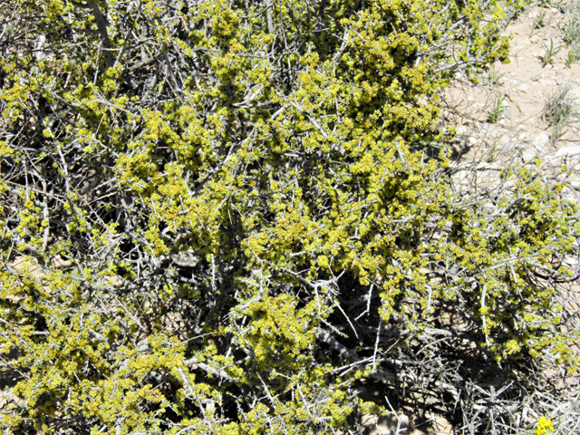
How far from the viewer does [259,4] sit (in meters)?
4.06

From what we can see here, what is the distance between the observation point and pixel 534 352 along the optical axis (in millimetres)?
3016

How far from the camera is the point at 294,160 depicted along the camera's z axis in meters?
3.77

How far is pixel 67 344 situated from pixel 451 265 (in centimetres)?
271

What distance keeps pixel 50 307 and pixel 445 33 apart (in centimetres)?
329

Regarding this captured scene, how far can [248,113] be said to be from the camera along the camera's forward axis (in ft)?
11.7

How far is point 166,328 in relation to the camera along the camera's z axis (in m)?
3.92

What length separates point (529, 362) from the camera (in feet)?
12.0

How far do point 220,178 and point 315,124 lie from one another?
0.76 meters

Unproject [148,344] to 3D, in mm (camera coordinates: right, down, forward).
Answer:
(-965, 866, 3250)

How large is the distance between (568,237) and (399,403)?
1.88 metres

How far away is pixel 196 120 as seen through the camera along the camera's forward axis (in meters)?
3.29

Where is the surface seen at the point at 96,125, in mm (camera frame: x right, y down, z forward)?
(-1428, -679, 3525)

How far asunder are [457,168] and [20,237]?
134 inches

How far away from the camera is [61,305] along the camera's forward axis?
3.03 metres

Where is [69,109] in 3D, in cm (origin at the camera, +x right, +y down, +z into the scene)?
(-169, -83, 367)

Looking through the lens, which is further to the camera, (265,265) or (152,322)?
(152,322)

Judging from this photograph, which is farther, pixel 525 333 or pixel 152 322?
pixel 152 322

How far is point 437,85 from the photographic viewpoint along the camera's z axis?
3430 mm

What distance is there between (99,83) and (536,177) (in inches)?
133

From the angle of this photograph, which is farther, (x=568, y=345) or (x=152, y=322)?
(x=152, y=322)
